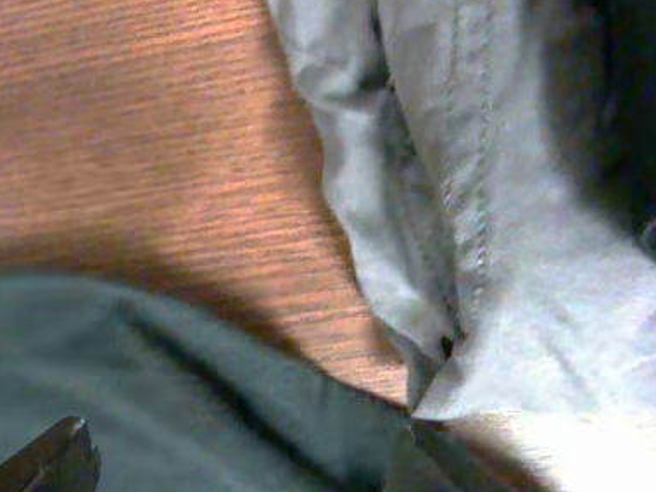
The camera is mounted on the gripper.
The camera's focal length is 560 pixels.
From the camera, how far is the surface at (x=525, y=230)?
~12.6 cm
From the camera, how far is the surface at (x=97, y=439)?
~17.4 cm
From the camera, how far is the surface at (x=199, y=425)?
~17.3 cm
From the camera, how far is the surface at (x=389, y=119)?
~14.5 cm
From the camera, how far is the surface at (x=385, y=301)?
~15.3 cm
